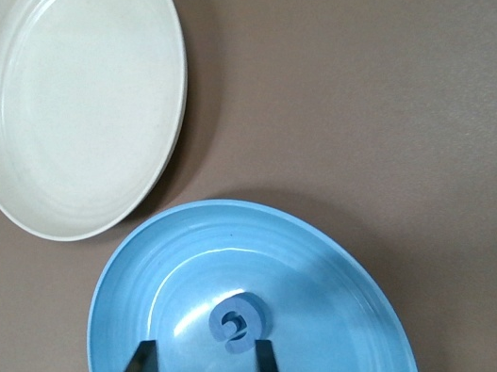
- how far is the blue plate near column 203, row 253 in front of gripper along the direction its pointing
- I'd say 6.4 cm.
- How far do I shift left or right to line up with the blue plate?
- Should be 0.5 cm to the left.
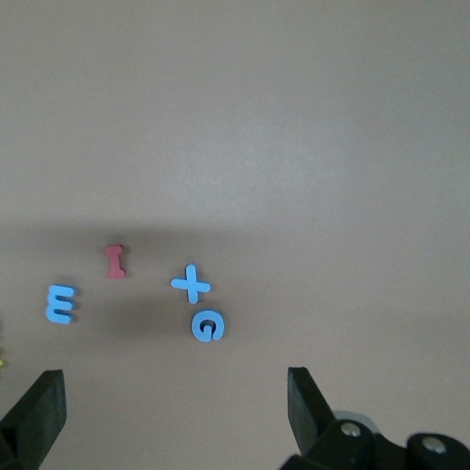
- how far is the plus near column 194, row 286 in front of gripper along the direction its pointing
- I'd say 20.0 cm.
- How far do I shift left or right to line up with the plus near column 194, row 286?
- Should be 0.5 cm to the right.
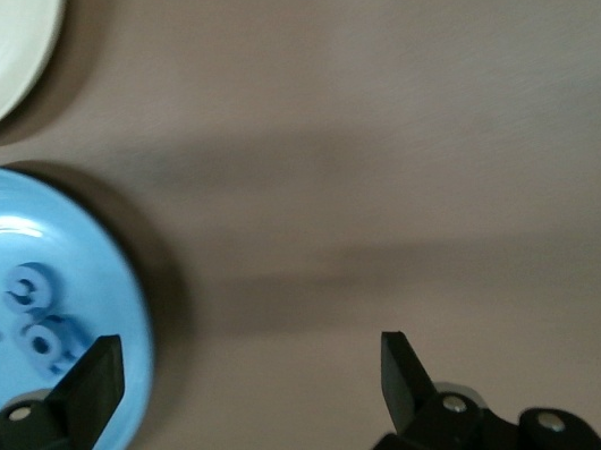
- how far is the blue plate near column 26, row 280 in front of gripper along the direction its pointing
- I'd say 9.4 cm.
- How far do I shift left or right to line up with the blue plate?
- Should be 13.9 cm to the left.
